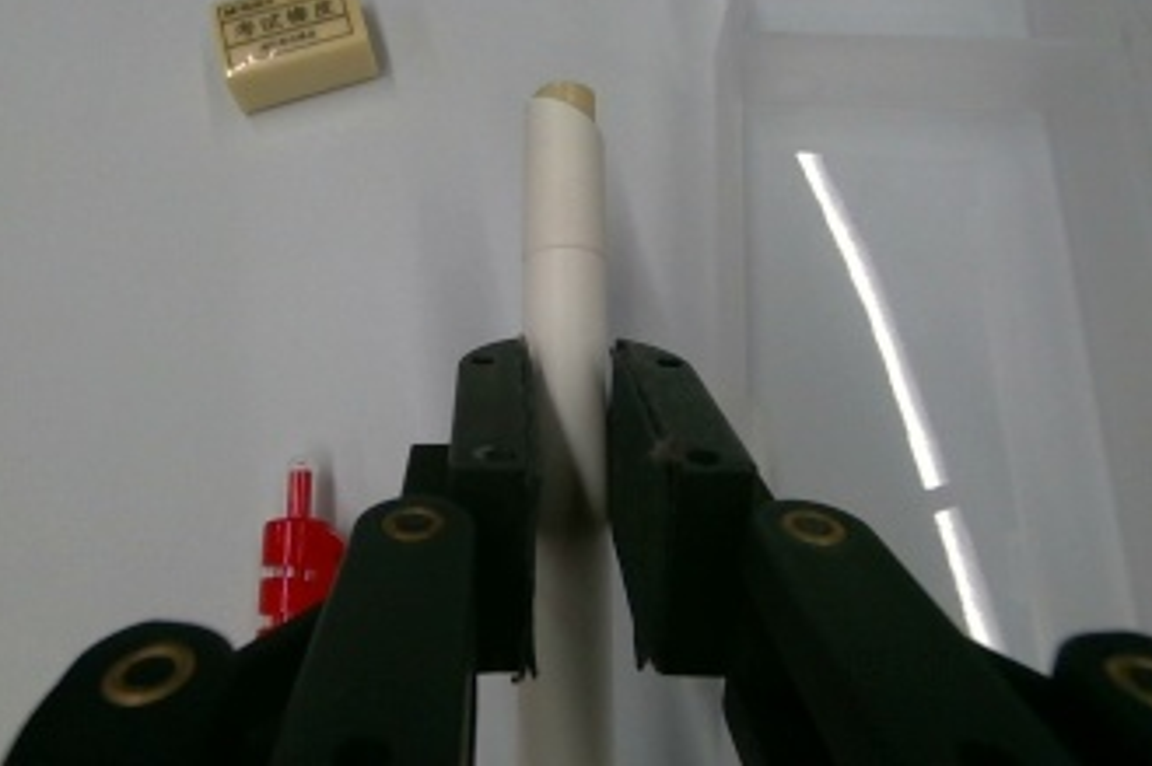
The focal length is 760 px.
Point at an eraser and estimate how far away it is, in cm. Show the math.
Position in the image: (288, 29)
Opposite edges: (224, 60), (362, 22)
Size in the image = √((362 − 224)² + (60 − 22)²) = 143 px
True size ≈ 3.0 cm
Distance from the camera = focal length × true size / size in the image = 760 × 3.0 / 143 = 15.9 cm
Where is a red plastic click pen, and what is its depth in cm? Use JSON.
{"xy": [299, 540], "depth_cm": 12.8}
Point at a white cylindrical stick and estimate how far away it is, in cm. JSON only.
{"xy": [568, 690], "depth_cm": 8.5}
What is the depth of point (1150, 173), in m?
0.151
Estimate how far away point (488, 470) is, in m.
0.069
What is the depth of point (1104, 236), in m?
0.147
